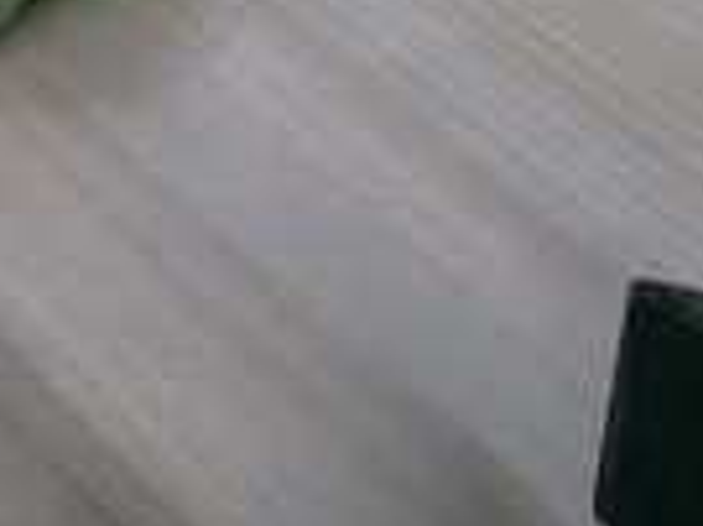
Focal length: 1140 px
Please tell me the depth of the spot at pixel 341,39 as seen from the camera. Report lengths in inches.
approximately 6 in

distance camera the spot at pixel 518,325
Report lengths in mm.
approximately 135 mm

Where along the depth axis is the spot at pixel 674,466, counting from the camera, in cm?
approximately 9 cm

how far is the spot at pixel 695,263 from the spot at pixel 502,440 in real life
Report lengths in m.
approximately 0.03 m

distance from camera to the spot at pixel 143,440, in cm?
approximately 13 cm

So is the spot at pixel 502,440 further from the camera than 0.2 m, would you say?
nope

